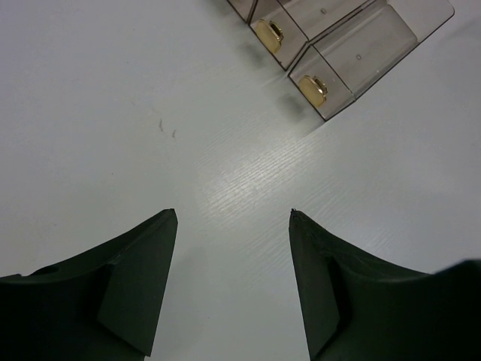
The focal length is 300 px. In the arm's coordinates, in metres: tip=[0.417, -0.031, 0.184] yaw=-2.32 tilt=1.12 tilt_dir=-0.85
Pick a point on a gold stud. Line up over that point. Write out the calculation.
Gold stud: at (269, 33)
Going straight down, the gripper lands at: (206, 236)
Offset right in the picture ≈ 0.064 m
Offset up in the picture ≈ 0.225 m
Picture right, in the arm's axes = (cos(yaw), sin(yaw)) = (cos(-2.32), sin(-2.32)) = (-0.681, -0.732)
Picture up, in the arm's axes = (-sin(yaw), cos(yaw)) = (0.732, -0.681)
Move = offset right × picture right + offset up × picture up = 0.064 × (-0.681, -0.732) + 0.225 × (0.732, -0.681) = (0.121, -0.200) m
Target = tip + move = (0.417, -0.031) + (0.121, -0.200) = (0.538, -0.231) m
Distance to move = √(0.121² + (-0.200)²) = 0.234 m
Lined up already (within 0.02 m)? 0.234 ≥ 0.02, so no
